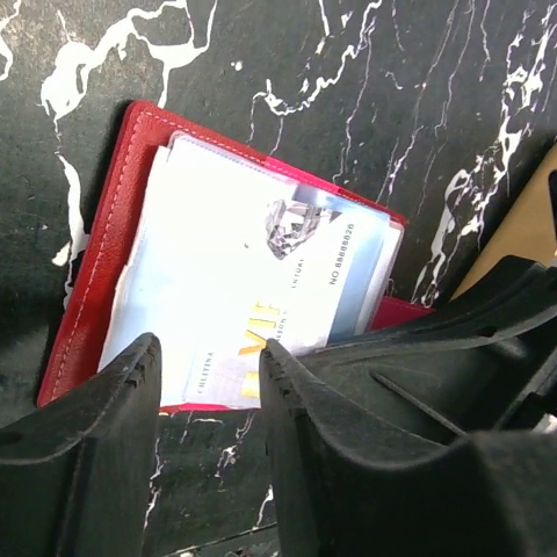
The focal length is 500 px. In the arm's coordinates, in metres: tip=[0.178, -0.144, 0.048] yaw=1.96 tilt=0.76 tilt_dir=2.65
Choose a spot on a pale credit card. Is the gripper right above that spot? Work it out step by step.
Pale credit card: pixel (245, 273)
Where the gripper would land: (158, 307)
Offset right in the image ≈ 0.036 m
Offset up in the image ≈ 0.005 m
Image right, in the arm's axes = (cos(yaw), sin(yaw)) = (cos(1.96), sin(1.96)) = (-0.379, 0.925)
Image up, in the arm's axes = (-sin(yaw), cos(yaw)) = (-0.925, -0.379)
Move = offset right × image right + offset up × image up = 0.036 × (-0.379, 0.925) + 0.005 × (-0.925, -0.379) = (-0.018, 0.031) m
Target = tip + move = (0.178, -0.144) + (-0.018, 0.031) = (0.160, -0.113) m
Length of the move = √((-0.018)² + 0.031²) = 0.036 m
Lined up (within 0.02 m)? 0.036 ≥ 0.02, so no
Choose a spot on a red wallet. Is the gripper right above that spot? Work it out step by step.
Red wallet: pixel (103, 250)
Where the gripper would land: (158, 307)
Offset right in the image ≈ -0.015 m
Offset up in the image ≈ 0.024 m
Image right, in the arm's axes = (cos(yaw), sin(yaw)) = (cos(1.96), sin(1.96)) = (-0.379, 0.925)
Image up, in the arm's axes = (-sin(yaw), cos(yaw)) = (-0.925, -0.379)
Move = offset right × image right + offset up × image up = -0.015 × (-0.379, 0.925) + 0.024 × (-0.925, -0.379) = (-0.017, -0.023) m
Target = tip + move = (0.178, -0.144) + (-0.017, -0.023) = (0.161, -0.167) m
Length of the move = √((-0.017)² + (-0.023)²) = 0.029 m
Lined up (within 0.02 m)? 0.029 ≥ 0.02, so no
